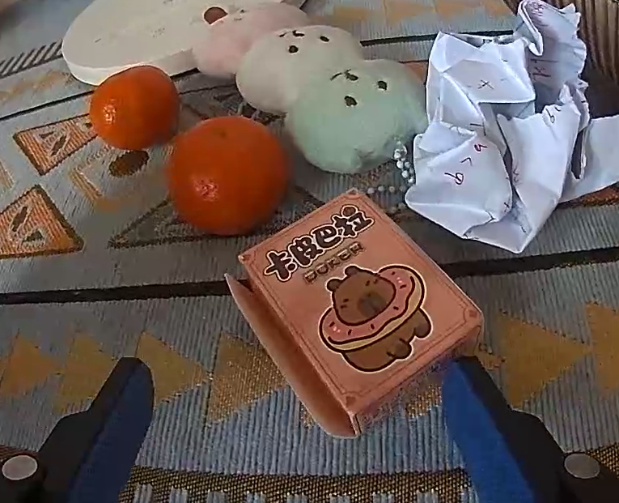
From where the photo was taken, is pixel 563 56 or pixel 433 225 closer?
pixel 563 56

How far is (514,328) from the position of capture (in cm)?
12.9

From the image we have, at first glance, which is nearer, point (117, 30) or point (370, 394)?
point (370, 394)

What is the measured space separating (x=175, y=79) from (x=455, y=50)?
14.7 cm

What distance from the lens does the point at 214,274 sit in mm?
159

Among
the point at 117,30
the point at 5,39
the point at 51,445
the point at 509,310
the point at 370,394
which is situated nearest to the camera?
the point at 51,445

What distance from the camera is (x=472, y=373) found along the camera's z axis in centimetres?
10.1

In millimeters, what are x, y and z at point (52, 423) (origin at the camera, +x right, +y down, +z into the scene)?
(-80, 55, 135)

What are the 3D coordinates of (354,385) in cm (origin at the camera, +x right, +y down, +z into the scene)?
(1.0, 3.0, 10.9)

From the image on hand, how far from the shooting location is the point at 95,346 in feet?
0.493

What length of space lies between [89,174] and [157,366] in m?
0.105

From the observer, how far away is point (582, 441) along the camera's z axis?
0.107 meters

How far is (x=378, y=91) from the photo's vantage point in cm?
15.1

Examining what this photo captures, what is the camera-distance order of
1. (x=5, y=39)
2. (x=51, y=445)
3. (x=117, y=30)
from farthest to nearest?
(x=5, y=39), (x=117, y=30), (x=51, y=445)

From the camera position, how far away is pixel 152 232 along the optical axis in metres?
0.175

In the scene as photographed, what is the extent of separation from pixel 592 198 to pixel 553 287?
40 mm

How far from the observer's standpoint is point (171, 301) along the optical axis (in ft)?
0.510

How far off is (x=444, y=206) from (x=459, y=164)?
14mm

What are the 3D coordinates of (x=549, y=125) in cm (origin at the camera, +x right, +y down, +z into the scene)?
(6.4, -3.3, 11.9)

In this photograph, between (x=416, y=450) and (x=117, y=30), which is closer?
(x=416, y=450)

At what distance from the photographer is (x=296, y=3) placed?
240mm

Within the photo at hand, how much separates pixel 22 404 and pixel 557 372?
16.4 cm

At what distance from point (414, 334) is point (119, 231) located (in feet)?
0.391
